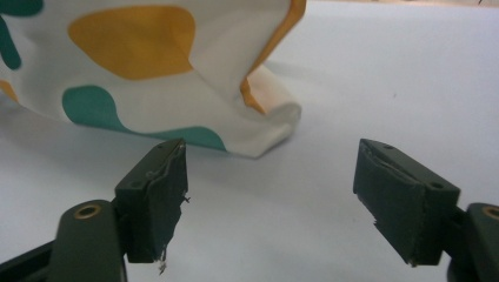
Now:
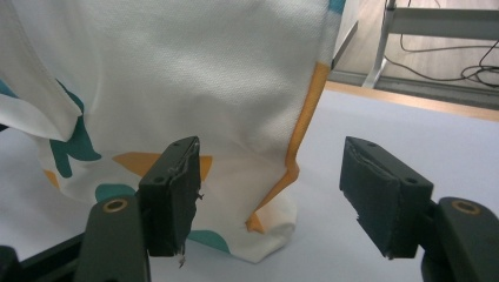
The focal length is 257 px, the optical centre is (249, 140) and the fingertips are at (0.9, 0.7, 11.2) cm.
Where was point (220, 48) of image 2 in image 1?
out of view
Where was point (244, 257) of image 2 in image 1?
[241, 152]
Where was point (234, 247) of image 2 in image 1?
[230, 141]
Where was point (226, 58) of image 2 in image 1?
out of view
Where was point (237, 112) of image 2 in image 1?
out of view
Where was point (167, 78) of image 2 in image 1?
out of view
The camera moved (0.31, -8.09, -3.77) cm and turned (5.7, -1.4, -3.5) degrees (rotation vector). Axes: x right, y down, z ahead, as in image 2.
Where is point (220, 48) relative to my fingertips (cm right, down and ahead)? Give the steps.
Match in image 1: out of view, so can't triangulate
Estimated depth ≈ 13.2 cm
Right of the camera = (x − centre x) × depth ÷ focal length = (220 − 249) × 13.2 ÷ 257 = -1.5 cm
Down from the camera = (y − centre y) × depth ÷ focal length = (48 − 140) × 13.2 ÷ 257 = -4.7 cm
Offset = (right, down, depth) − fingertips = (-1.5, -4.7, 13.2) − (0.9, 0.7, 11.2) = (-2.4, -5.4, 2.0) cm
Between the fingers? no
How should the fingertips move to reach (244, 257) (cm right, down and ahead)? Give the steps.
Match in image 1: (241, 152)
Lens distortion: small
Corrected for the turn = (241, 152) rotated by (-5.7, 1.4, 3.5) degrees = (246, 177)
Parallax in y = 177 − 257 = -80 px
Pixels from centre = 177 − 140 = 37 px
Depth = (focal length × move down − pixels from centre × move ahead) ÷ parallax = (257 × (-8.09) − 37 × (-3.77)) ÷ (-80) = (-2079.13 − (-139.49)) ÷ (-80) = -1939.64 ÷ (-80) = 24.2 cm
Right of the camera = (x − centre x) × depth ÷ focal length = (244 − 249) × 24.2 ÷ 257 = -0.5 cm
Down from the camera = (y − centre y) × depth ÷ focal length = (257 − 140) × 24.2 ÷ 257 = 11.0 cm
Offset = (right, down, depth) − fingertips = (-0.5, 11.0, 24.2) − (0.9, 0.7, 11.2) = (-1.4, 10.3, 13.0) cm
Between the fingers? no
